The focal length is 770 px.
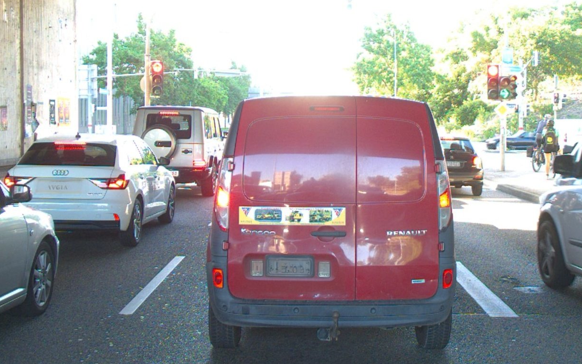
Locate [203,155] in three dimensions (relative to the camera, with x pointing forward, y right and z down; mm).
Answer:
(17184, -1936, -564)

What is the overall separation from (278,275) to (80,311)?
245 centimetres

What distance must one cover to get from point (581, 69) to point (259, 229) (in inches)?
2784

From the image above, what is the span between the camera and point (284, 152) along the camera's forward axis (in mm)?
5074

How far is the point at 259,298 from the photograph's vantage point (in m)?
5.07

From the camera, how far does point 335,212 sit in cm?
505

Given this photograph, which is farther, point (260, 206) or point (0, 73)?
point (0, 73)

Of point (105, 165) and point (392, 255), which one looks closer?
point (392, 255)

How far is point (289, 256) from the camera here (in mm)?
5095

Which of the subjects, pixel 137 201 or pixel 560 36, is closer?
pixel 137 201

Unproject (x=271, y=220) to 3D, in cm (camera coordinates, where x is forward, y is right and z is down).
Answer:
(507, -12, 24)

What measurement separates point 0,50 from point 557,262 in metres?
11.8

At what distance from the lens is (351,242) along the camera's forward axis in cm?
504

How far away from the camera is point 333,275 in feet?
16.7

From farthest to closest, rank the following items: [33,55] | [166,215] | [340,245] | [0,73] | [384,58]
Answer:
[384,58] → [33,55] → [0,73] → [166,215] → [340,245]

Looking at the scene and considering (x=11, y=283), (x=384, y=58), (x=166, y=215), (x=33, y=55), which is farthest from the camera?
(x=384, y=58)

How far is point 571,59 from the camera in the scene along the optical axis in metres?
68.5

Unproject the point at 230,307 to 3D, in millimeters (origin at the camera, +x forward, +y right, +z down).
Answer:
(5097, -387, 776)

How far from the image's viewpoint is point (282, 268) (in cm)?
510

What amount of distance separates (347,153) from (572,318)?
2.91 metres

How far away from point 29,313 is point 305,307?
8.48ft

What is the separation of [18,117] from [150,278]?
9.54 metres

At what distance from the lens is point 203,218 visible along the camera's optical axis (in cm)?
1377
